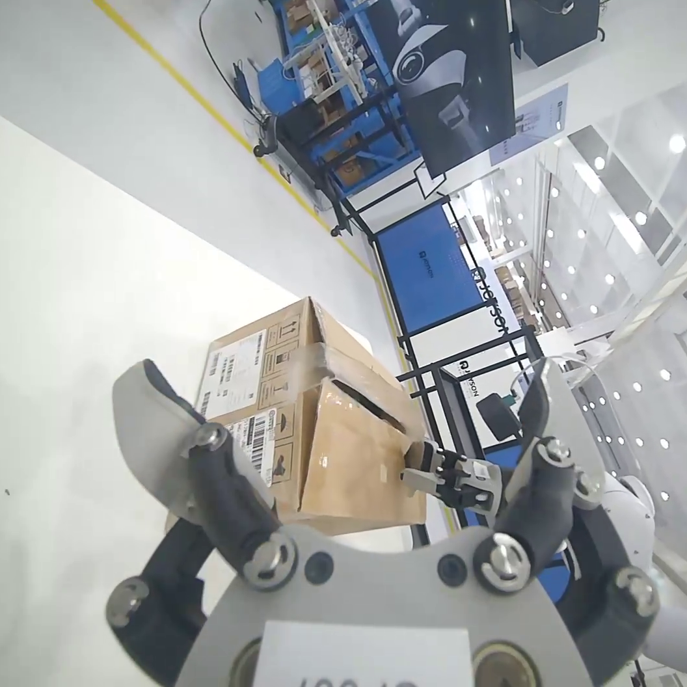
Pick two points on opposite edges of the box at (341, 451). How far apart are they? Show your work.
Physical span ≈ 31.4 cm
Endpoints: (246, 326), (397, 524)
Apparent span = √((397 - 246)² + (524 - 326)²) = 249 px
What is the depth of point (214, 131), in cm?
172.8
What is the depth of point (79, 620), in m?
0.206
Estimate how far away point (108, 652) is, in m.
0.213
